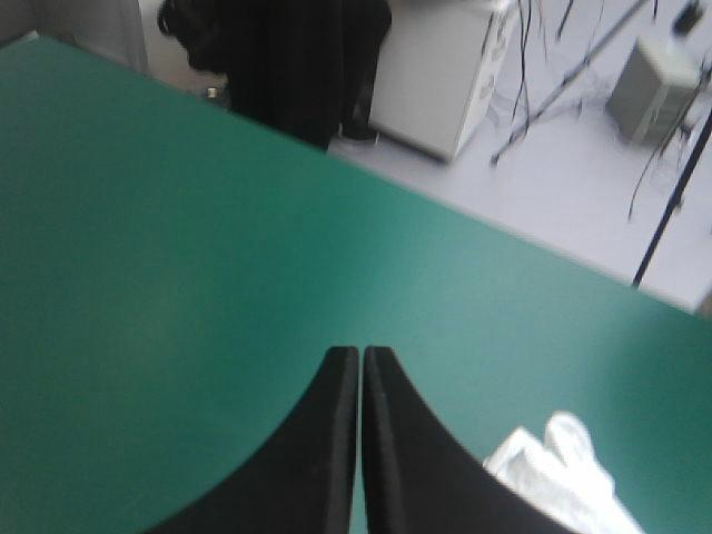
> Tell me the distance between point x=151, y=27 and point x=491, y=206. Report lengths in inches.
Just about 62.1 inches.
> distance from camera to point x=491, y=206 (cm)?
Maybe 204.4 centimetres.
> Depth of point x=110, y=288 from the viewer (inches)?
I'd estimate 23.0 inches.
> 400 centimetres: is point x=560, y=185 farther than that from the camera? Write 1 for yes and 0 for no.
0
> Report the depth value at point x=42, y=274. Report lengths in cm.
Point x=42, y=274 sits about 58.3 centimetres away.
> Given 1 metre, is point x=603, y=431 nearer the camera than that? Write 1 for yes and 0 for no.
1
